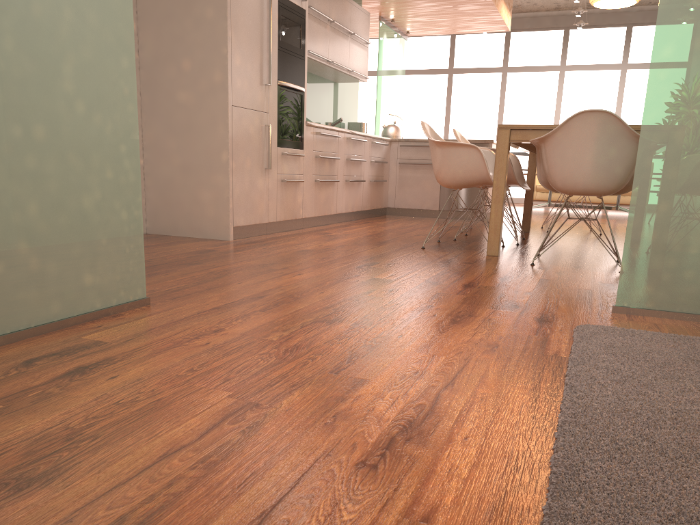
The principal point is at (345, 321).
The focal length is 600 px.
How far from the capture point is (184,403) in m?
1.30

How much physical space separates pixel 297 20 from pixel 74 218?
356 centimetres

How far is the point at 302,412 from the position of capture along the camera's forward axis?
1.27 meters

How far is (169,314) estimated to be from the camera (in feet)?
6.81

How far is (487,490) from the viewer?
0.98 metres

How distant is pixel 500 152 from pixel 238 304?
2.24 metres

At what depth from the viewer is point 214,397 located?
52.7 inches

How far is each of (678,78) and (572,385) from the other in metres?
1.36

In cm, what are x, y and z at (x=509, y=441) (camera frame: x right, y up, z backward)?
(32, -23, -117)

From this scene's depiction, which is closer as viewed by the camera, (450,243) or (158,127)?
(158,127)

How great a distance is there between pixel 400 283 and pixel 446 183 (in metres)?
1.56

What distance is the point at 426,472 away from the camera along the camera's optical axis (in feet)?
3.39

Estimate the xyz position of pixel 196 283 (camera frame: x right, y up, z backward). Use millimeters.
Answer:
(-652, 165, -2641)

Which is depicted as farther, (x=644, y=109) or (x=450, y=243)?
(x=450, y=243)

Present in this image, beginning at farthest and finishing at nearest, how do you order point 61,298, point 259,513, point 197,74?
point 197,74 > point 61,298 > point 259,513

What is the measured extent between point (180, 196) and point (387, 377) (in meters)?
3.24

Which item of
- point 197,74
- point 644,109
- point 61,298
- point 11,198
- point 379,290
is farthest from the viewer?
point 197,74

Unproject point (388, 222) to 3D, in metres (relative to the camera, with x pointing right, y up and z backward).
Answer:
(0.45, 1.02, -6.27)

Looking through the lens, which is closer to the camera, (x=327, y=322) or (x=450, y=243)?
(x=327, y=322)

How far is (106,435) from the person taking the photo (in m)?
1.13

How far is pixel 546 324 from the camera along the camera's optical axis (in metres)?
2.12

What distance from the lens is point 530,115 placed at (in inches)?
442

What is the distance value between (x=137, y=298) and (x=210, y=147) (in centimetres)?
226
